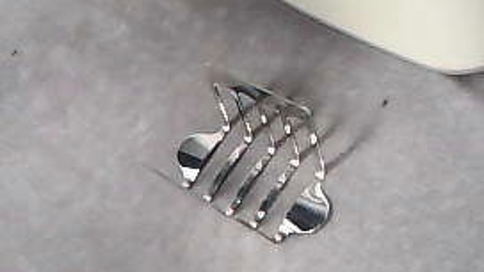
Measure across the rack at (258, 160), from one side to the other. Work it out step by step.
Actual span ≈ 8.3 cm
Edges: (235, 217), (298, 104)
Span in pixels = √((298 - 235)² + (217 - 104)²) = 129 px
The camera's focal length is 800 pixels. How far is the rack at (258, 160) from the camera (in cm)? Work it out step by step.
Distance = focal length · actual span / span in pixels = 800 · 8.3 / 129 = 51.5 cm
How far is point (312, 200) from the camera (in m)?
0.478
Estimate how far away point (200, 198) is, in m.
0.507
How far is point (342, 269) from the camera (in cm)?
45.4
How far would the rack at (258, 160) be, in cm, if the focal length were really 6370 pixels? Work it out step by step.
Distance = focal length · actual span / span in pixels = 6370 · 8.3 / 129 = 409.9 cm
